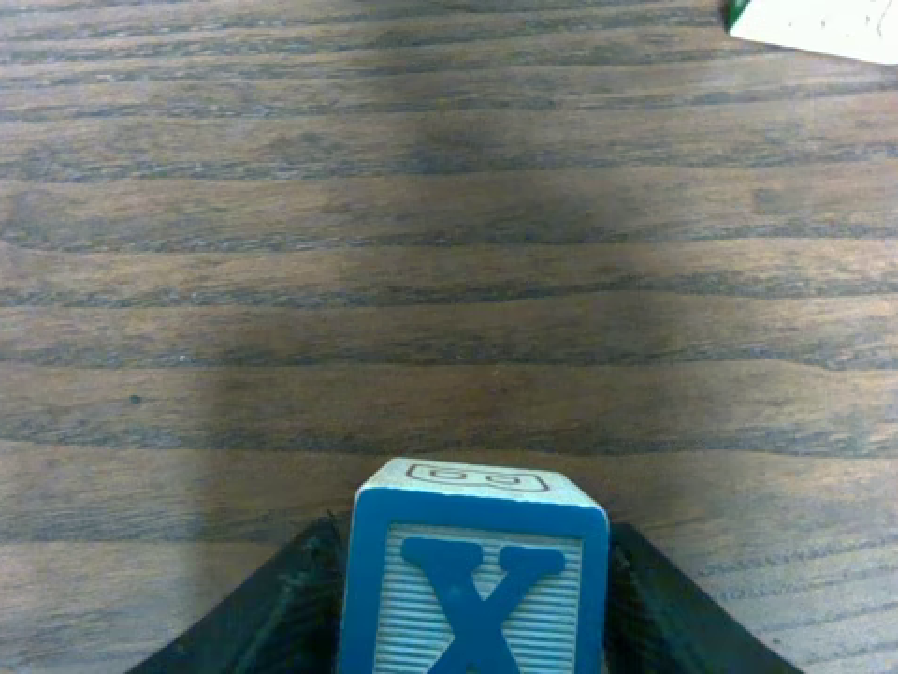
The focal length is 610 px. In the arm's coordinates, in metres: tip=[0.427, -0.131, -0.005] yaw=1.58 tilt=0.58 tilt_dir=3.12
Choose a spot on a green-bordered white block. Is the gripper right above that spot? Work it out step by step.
Green-bordered white block: at (874, 30)
Going straight down, the gripper lands at: (465, 552)
Gap right in the picture ≈ 0.066 m
Gap up in the picture ≈ 0.084 m
Picture right, in the arm's axes = (cos(yaw), sin(yaw)) = (cos(1.58), sin(1.58)) = (-0.009, 1.000)
Picture up, in the arm's axes = (-sin(yaw), cos(yaw)) = (-1.000, -0.009)
Move = gap right × picture right + gap up × picture up = 0.066 × (-0.009, 1.000) + 0.084 × (-1.000, -0.009) = (-0.085, 0.065) m
Goal = tip + move = (0.427, -0.131) + (-0.085, 0.065) = (0.342, -0.066) m
Length of the move = √((-0.085)² + 0.065²) = 0.107 m
Lined up (within 0.02 m)? 0.107 ≥ 0.02, so no
